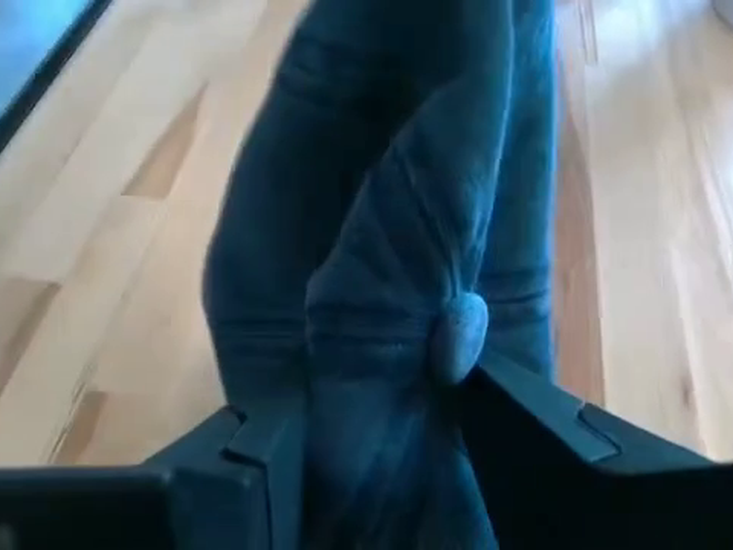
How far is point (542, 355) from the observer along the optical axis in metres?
0.108

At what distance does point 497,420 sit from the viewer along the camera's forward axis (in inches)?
3.29

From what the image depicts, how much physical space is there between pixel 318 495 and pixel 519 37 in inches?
3.78

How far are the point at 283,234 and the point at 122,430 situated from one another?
0.617 feet

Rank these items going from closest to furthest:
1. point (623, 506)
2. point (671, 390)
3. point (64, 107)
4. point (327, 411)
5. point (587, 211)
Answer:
point (623, 506)
point (327, 411)
point (671, 390)
point (587, 211)
point (64, 107)

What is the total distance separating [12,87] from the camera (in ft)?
1.211

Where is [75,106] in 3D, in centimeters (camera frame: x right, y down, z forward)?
(-21.7, -12.6, 35.9)

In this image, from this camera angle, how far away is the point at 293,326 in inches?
4.17

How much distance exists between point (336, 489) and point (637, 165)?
0.314 m

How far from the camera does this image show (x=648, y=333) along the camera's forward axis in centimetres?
26.0

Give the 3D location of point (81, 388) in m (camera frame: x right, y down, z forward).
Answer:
(-0.148, 0.059, 0.249)

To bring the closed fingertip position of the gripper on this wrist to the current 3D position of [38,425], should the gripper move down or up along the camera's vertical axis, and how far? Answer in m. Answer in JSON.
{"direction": "down", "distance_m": 0.056}

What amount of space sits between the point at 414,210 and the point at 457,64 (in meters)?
0.028

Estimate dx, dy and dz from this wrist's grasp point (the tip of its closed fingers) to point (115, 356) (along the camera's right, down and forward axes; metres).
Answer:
(-0.141, 0.024, 0.149)

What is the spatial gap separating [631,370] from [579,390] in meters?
0.029

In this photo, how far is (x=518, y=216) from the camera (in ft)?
0.347

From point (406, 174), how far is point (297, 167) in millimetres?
27

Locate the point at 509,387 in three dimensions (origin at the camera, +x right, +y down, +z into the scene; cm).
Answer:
(2.3, 1.8, 8.2)

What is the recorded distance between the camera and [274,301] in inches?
4.23

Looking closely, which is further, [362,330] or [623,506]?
[362,330]

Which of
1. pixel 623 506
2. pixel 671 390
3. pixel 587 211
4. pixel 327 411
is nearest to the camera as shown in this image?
pixel 623 506

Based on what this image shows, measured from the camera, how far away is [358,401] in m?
0.089

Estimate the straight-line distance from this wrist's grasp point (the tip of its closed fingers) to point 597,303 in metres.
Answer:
0.199

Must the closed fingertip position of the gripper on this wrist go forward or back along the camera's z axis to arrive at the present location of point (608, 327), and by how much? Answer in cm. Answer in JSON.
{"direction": "forward", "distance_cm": 15.3}

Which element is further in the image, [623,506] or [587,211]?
[587,211]

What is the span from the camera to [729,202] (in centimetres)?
30.5
